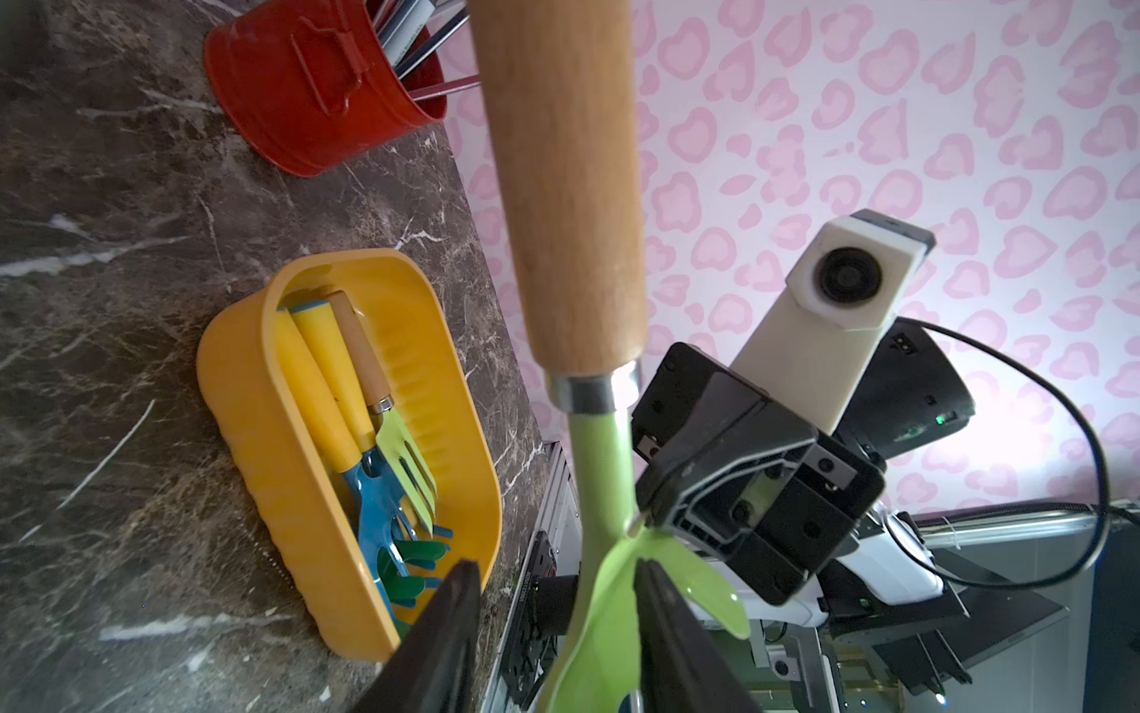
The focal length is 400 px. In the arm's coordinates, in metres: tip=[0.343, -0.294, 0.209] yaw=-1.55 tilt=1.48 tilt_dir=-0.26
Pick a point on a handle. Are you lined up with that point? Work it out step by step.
Handle: pixel (370, 372)
Going straight down, the gripper lands at: (557, 581)
Gap right in the image ≈ 0.061 m (measured parallel to the ground, though from here the point appears left of the landing spot)
Gap up in the image ≈ 0.172 m
Image right, in the arm's axes = (cos(yaw), sin(yaw)) = (cos(-1.55), sin(-1.55)) = (0.021, -1.000)
Image up, in the arm's axes = (-sin(yaw), cos(yaw)) = (1.000, 0.021)
Move = gap right × image right + gap up × image up = 0.061 × (0.021, -1.000) + 0.172 × (1.000, 0.021) = (0.173, -0.057) m
Goal = tip + move = (0.343, -0.294) + (0.173, -0.057) = (0.516, -0.351) m
Distance to move = √(0.173² + (-0.057)²) = 0.182 m
Lined up (within 0.02 m)? 0.182 ≥ 0.02, so no
